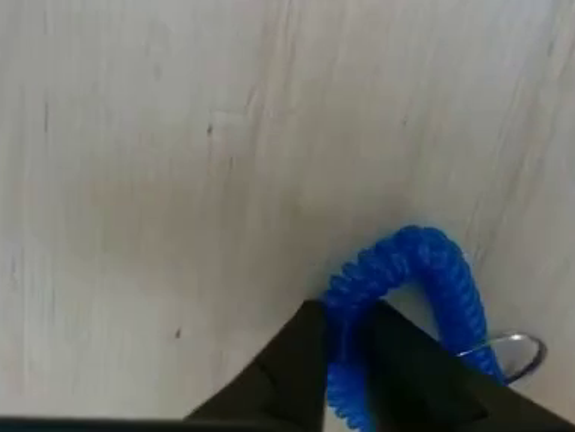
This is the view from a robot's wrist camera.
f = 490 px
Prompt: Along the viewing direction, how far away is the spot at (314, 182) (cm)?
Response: 9.4cm

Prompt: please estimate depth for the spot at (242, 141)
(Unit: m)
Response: 0.092m

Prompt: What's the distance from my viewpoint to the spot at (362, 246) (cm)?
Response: 9.7cm

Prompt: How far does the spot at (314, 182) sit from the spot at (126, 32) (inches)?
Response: 1.7in

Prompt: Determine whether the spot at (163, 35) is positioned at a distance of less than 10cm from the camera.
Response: yes

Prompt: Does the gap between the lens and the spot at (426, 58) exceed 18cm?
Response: no

